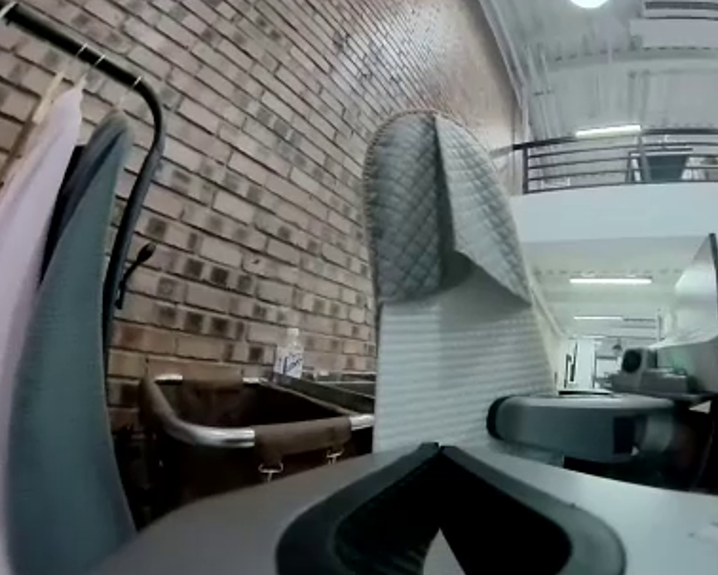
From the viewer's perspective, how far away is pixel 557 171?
2855 millimetres

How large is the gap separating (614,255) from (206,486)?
12.420 feet

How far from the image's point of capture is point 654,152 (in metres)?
2.037

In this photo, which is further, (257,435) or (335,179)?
(335,179)

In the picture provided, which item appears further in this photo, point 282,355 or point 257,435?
point 282,355

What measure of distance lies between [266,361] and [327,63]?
1.086m

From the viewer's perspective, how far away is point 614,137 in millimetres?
2380

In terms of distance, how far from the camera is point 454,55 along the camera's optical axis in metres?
1.944

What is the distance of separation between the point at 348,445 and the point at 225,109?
87.9 cm

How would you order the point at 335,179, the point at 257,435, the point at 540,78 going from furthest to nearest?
the point at 540,78
the point at 335,179
the point at 257,435

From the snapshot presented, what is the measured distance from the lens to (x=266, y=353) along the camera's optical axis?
83.3 centimetres

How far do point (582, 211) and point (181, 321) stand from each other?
3.311 m

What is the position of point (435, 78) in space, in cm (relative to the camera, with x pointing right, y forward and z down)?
(43.5, 167.2, -142.0)

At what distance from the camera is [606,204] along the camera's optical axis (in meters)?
2.192

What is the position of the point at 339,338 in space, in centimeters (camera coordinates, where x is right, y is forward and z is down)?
(-7.5, 104.6, 18.4)

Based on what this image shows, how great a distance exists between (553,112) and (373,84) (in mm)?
4055

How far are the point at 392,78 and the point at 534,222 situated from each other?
225.5cm

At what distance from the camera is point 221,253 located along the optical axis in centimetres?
75.3

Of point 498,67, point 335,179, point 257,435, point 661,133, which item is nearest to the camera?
point 257,435

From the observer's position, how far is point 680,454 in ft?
0.261

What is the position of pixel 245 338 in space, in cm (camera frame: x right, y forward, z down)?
(-31.2, 79.2, 13.5)

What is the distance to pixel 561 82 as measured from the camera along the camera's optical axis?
320.1 centimetres

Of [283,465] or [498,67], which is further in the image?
[498,67]
